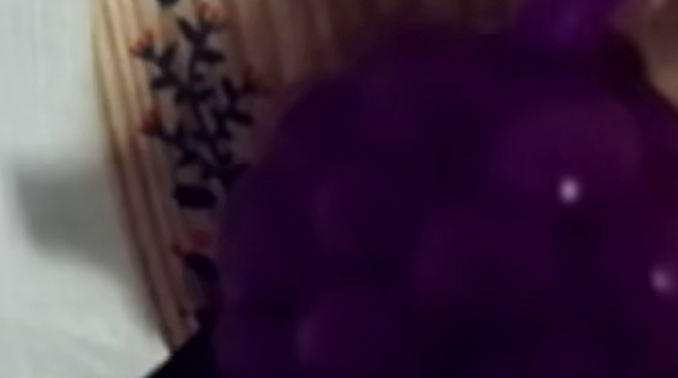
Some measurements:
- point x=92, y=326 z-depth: 17.0 centimetres.
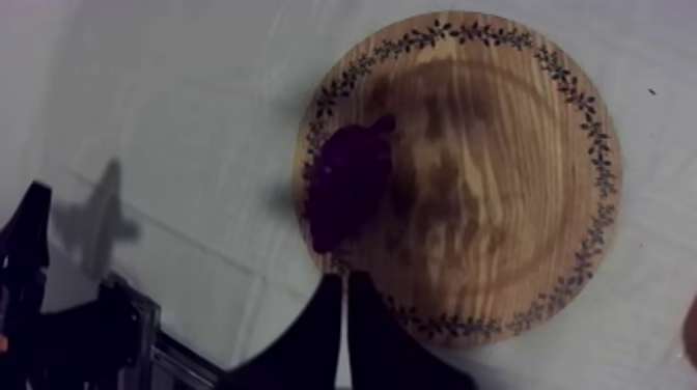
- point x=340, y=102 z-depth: 37.7 centimetres.
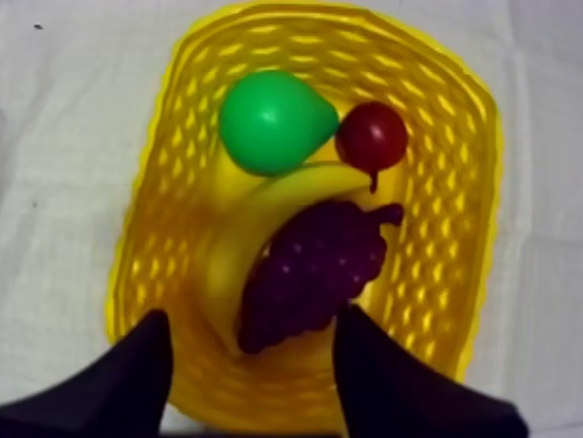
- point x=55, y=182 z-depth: 29.9 centimetres.
